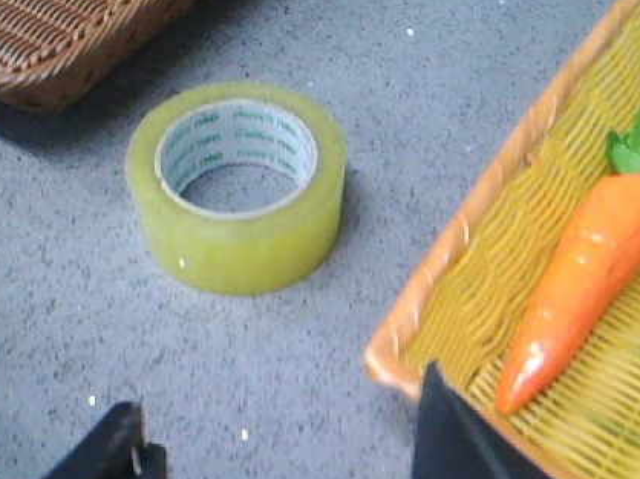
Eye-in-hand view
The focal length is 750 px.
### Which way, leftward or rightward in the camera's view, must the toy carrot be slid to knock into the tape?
leftward

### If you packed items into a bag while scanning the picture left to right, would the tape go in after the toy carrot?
no

